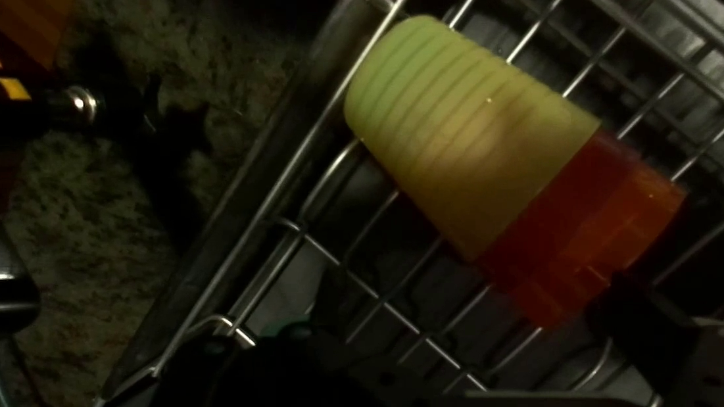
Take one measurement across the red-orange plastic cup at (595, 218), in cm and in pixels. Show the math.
Actual size ≈ 7.1 cm
Edges: (515, 303), (647, 165)
Apparent size = √((647 − 515)² + (303 − 165)²) = 191 px
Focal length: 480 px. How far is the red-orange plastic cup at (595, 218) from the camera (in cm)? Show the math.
Distance = focal length × actual size ÷ apparent size = 480 × 7.1 ÷ 191 = 17.8 cm
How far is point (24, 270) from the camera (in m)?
0.158
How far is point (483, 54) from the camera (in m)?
0.189
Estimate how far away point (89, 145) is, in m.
0.375
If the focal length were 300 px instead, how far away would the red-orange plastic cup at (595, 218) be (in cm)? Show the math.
Distance = focal length × actual size ÷ apparent size = 300 × 7.1 ÷ 191 = 11.2 cm
